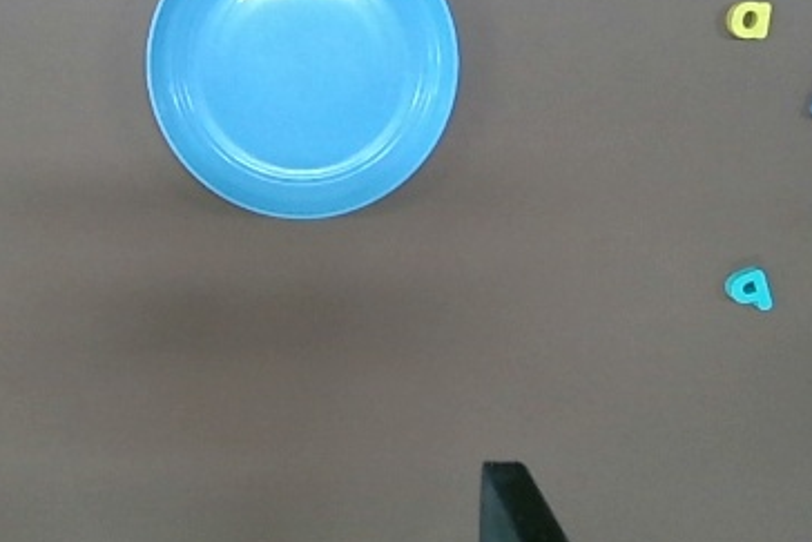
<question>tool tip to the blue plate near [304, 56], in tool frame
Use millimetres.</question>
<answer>23 to the right, 90 up and 411 forward</answer>
